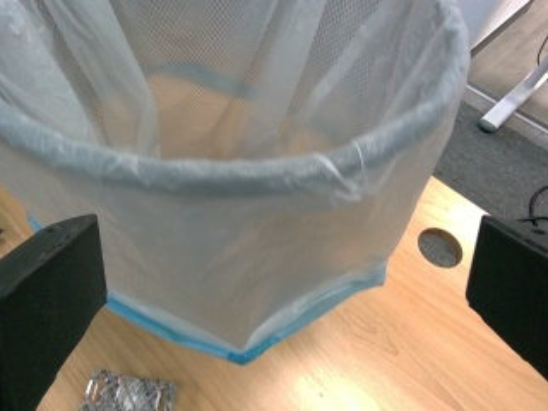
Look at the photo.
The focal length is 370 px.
distance from camera to point (151, 302) - 19 centimeters.
depth reading for point (225, 393) - 32 centimeters.
more distant: point (91, 43) or point (77, 375) - Point (77, 375).
camera-to-point (314, 125) distance - 32 centimeters.
viewer distance to point (259, 165) - 11 centimeters.
point (163, 249) observed depth - 13 centimeters.
